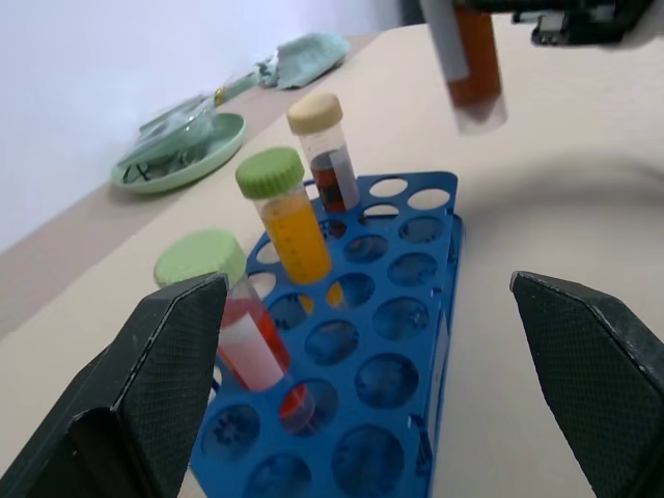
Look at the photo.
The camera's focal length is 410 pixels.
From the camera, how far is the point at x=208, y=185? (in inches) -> about 19.8 in
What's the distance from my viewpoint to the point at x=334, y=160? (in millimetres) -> about 261 mm
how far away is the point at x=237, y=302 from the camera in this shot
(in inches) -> about 6.3 in
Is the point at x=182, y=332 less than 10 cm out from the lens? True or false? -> true
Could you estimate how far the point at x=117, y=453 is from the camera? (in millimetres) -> about 59 mm
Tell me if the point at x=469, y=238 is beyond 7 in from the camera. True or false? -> true
